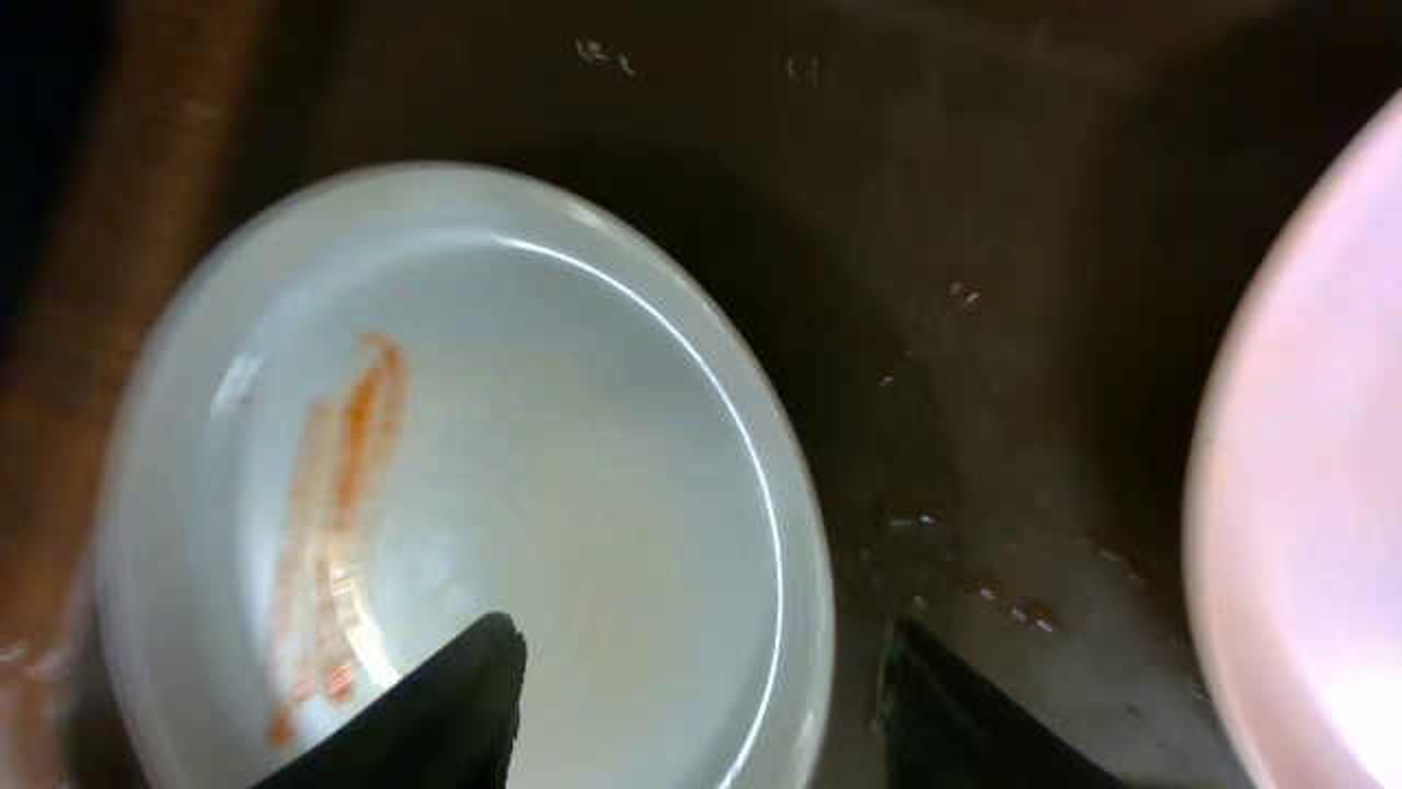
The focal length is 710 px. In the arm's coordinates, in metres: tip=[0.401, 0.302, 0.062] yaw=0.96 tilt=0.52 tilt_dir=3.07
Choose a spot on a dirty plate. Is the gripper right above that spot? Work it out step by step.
Dirty plate: at (454, 428)
Spot straight below the gripper: (777, 552)
Error right in the picture ≈ -0.084 m
Error up in the picture ≈ 0.026 m
Picture right, in the arm's axes = (cos(yaw), sin(yaw)) = (cos(0.96), sin(0.96)) = (0.574, 0.819)
Picture up, in the arm's axes = (-sin(yaw), cos(yaw)) = (-0.819, 0.574)
Move = error right * picture right + error up * picture up = -0.084 * (0.574, 0.819) + 0.026 * (-0.819, 0.574) = (-0.070, -0.054) m
Goal = tip + move = (0.401, 0.302) + (-0.070, -0.054) = (0.331, 0.248) m
Length of the move = sqrt((-0.070)^2 + (-0.054)^2) = 0.088 m
Lined up (within 0.02 m)? 0.088 >= 0.02, so no
